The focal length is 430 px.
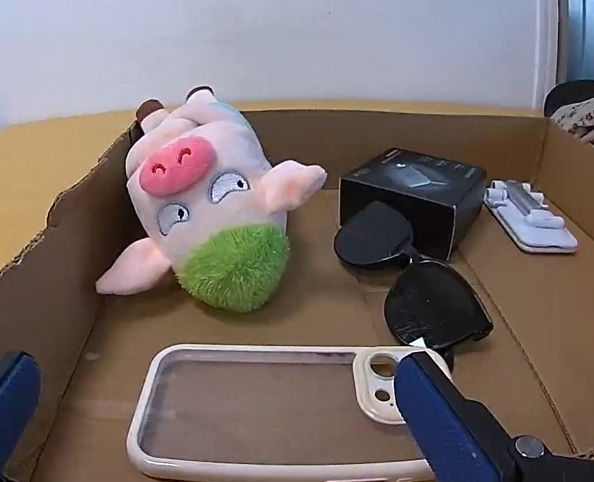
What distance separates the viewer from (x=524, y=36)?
2.880ft

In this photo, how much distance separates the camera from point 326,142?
402mm

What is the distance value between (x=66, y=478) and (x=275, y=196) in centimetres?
17.7

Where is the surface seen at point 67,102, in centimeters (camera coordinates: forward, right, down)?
(81.7, -50.1, -31.3)

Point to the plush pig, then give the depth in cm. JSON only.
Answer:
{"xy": [206, 206], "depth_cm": 22.6}

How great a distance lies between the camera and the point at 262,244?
0.228 meters

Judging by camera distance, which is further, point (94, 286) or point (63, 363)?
point (94, 286)

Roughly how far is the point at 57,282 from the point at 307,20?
80.0cm

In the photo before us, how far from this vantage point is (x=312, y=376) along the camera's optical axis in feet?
0.705

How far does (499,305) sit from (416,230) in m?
0.087

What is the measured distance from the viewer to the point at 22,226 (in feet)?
1.185

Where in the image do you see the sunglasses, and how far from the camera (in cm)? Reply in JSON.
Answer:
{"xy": [422, 283], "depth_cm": 25.1}

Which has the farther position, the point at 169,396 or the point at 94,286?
the point at 94,286

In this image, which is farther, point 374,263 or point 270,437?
point 374,263

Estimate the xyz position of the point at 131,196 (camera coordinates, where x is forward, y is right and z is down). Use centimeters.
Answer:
(24.0, -9.8, -2.7)

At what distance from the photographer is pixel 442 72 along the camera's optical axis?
90.6 cm

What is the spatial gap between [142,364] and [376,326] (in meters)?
0.136

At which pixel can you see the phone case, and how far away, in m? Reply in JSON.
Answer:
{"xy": [273, 411], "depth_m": 0.194}

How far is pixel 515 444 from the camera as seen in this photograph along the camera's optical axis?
0.241 feet

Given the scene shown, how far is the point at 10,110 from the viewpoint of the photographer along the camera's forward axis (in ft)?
2.616
